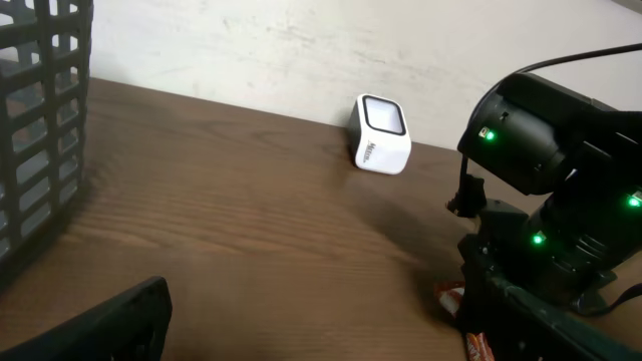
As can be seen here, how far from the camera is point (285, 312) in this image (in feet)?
0.898

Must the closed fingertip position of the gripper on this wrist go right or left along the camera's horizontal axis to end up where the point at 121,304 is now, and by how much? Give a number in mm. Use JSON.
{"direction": "left", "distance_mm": 46}

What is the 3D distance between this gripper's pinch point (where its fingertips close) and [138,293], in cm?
4.8

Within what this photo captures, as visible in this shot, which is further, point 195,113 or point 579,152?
point 195,113

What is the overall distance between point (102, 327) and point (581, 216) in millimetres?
248

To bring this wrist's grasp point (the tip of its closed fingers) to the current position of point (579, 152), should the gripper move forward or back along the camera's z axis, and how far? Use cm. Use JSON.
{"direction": "forward", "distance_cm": 9.8}

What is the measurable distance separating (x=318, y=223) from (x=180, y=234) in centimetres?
15.0

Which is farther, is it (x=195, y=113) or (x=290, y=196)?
(x=195, y=113)

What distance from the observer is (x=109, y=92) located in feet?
1.593

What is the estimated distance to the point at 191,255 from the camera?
0.292 meters

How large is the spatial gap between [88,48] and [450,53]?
1.820 ft

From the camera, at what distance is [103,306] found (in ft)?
0.241

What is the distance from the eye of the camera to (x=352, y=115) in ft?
1.874

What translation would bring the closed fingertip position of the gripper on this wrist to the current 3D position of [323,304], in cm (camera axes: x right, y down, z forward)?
(0.1, 7.7, 19.6)

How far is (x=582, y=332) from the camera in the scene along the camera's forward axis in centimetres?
6.3

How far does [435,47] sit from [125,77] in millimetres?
527

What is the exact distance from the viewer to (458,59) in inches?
23.53

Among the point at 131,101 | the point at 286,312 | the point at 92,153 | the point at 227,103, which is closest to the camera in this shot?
the point at 286,312

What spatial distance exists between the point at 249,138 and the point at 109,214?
0.763ft

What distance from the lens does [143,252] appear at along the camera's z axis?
0.916 ft

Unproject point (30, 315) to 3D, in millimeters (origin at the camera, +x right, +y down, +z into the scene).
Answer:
(-194, 89, 214)

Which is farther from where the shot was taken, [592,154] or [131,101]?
[131,101]

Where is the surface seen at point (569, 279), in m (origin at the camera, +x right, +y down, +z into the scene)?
(0.165, 0.066, 0.216)

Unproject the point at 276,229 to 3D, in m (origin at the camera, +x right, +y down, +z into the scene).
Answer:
(-0.051, 0.052, 0.354)

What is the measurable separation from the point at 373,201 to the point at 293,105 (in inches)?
9.82

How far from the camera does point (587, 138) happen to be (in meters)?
0.191

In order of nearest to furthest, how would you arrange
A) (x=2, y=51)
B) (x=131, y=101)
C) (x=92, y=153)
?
(x=2, y=51), (x=92, y=153), (x=131, y=101)
